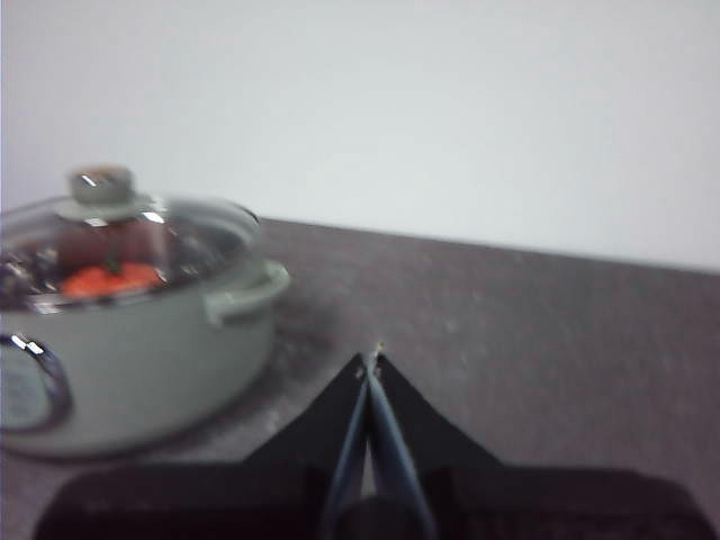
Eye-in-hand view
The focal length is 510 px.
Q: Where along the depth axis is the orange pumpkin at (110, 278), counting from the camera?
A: about 41.7 centimeters
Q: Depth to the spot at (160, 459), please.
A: about 37.5 centimeters
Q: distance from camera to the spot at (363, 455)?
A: about 12.1 centimeters
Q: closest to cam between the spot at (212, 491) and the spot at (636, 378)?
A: the spot at (212, 491)
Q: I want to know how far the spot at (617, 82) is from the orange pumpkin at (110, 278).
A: about 63.4 centimeters
